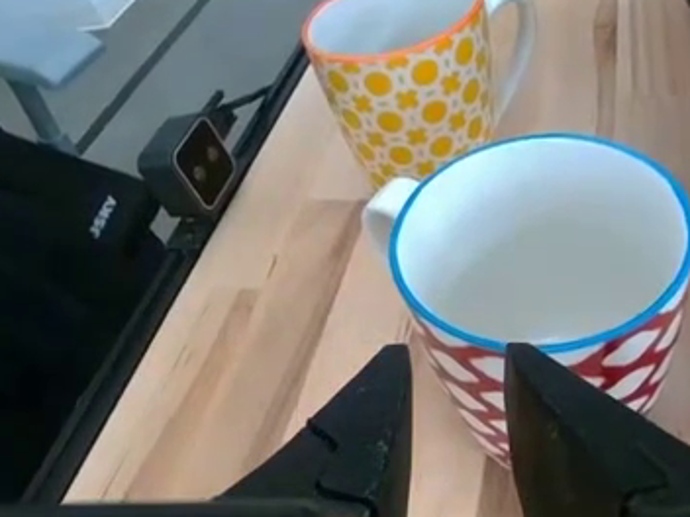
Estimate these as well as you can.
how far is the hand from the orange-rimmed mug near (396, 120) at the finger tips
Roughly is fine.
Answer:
20cm
